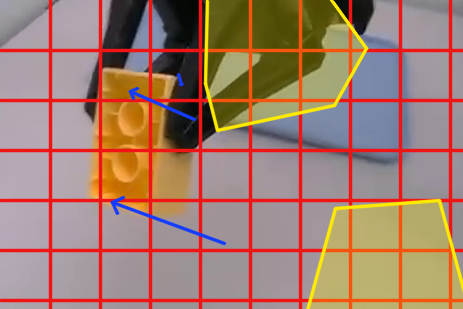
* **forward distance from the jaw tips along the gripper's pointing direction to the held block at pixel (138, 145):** 8.4 cm
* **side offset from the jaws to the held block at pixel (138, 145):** left: 3.2 cm
